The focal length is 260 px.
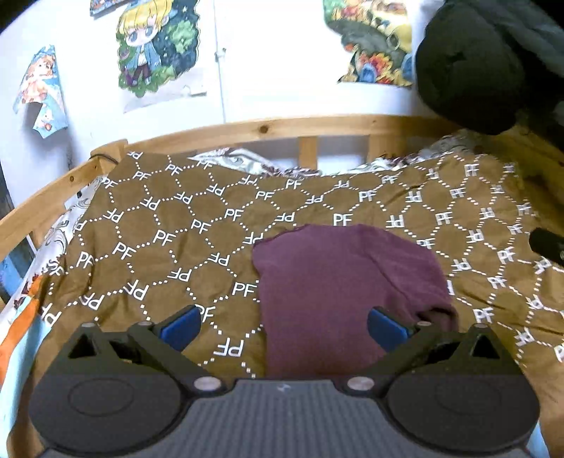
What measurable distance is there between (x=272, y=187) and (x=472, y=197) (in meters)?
0.41

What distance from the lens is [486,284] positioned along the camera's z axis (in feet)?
1.00

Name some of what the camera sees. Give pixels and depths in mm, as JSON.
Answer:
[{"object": "brown PF-patterned bedspread", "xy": [183, 247], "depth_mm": 399}]

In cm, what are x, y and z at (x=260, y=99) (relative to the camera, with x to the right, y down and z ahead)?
(-6.3, -37.9, 60.5)

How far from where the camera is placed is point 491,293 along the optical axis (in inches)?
11.50

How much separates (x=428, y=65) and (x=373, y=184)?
0.921ft

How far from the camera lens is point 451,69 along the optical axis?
12.82 inches

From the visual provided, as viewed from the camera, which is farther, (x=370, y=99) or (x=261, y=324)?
(x=370, y=99)

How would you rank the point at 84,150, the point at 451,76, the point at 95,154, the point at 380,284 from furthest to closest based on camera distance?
the point at 84,150 → the point at 95,154 → the point at 451,76 → the point at 380,284

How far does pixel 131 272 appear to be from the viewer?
32.4 cm

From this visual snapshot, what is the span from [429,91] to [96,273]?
0.66 m

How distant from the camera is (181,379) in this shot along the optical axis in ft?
0.20

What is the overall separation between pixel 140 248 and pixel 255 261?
183 mm

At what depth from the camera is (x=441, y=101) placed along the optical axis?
0.39m

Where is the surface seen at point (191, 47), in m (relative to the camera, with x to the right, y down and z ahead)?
(-0.242, -0.512, 0.501)

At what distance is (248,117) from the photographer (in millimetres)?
629

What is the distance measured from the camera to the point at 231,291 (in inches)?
14.42

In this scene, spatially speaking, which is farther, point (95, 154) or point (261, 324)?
point (95, 154)
